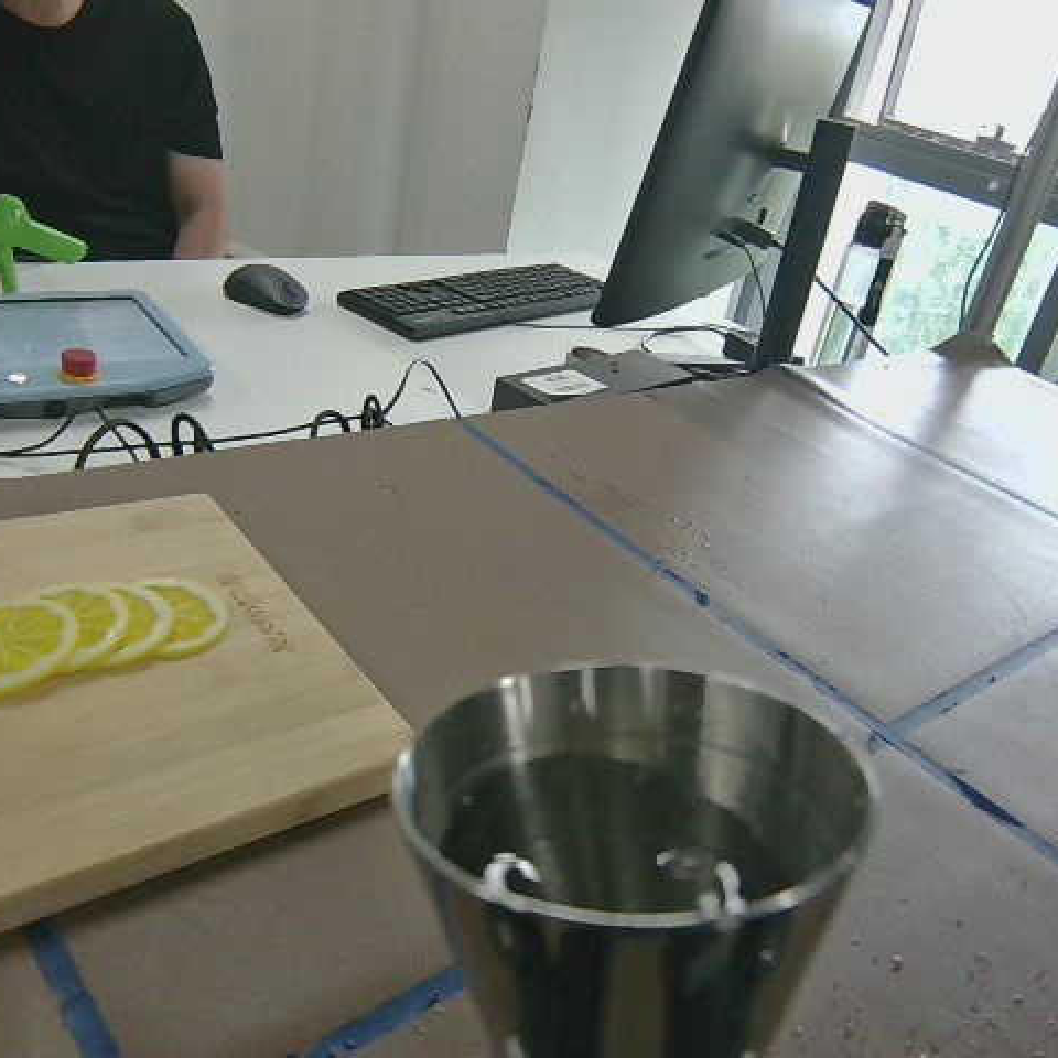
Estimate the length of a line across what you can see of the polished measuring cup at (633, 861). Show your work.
True size ≈ 6.1 cm
Endpoints: (415, 861), (858, 861)
Apparent size = 858 − 415 = 443 px
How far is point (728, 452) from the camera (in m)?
0.834
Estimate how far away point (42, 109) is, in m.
1.429
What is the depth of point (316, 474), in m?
0.664
